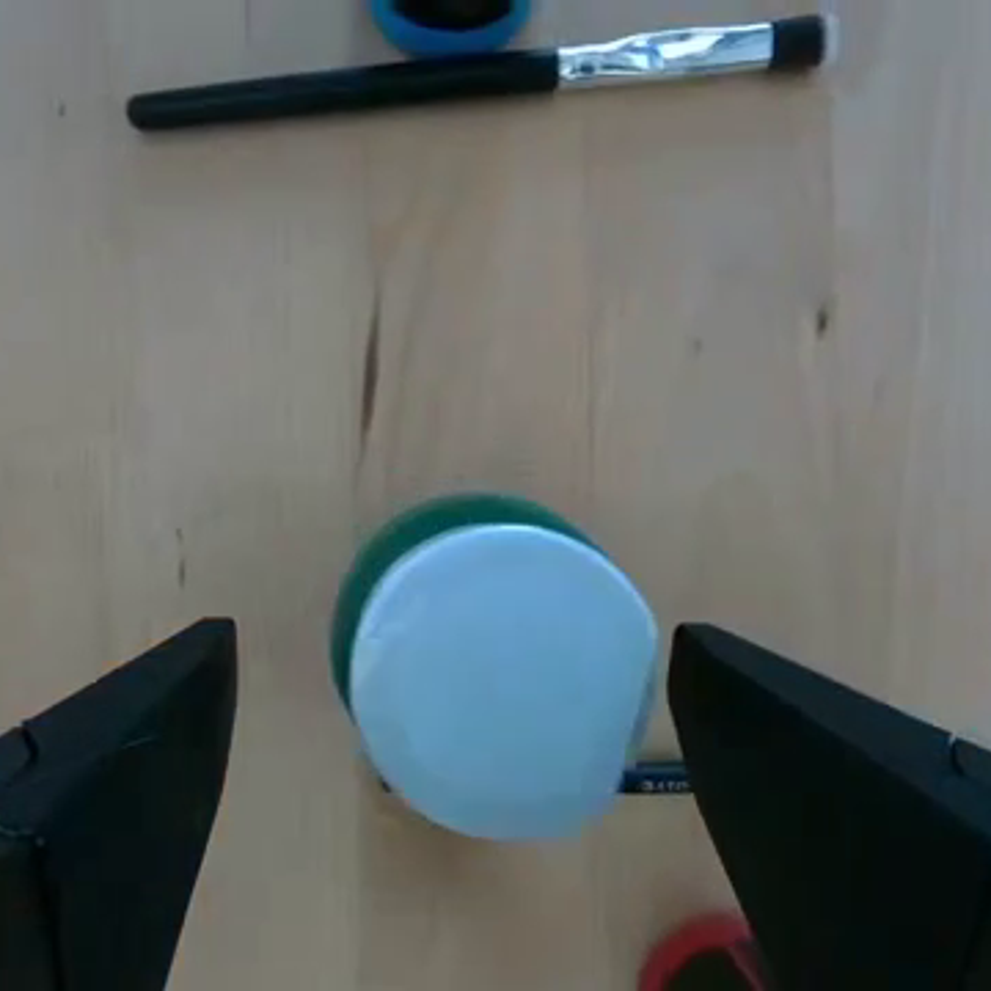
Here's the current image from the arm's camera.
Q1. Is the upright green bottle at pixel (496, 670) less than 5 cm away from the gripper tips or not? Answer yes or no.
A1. Yes

